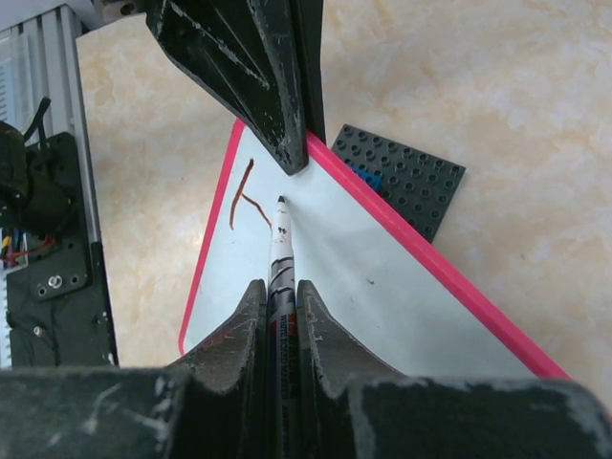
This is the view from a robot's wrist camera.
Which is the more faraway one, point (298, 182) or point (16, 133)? point (16, 133)
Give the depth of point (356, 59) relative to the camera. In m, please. 0.454
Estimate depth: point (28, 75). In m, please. 0.540
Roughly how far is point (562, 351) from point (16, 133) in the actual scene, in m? 0.518
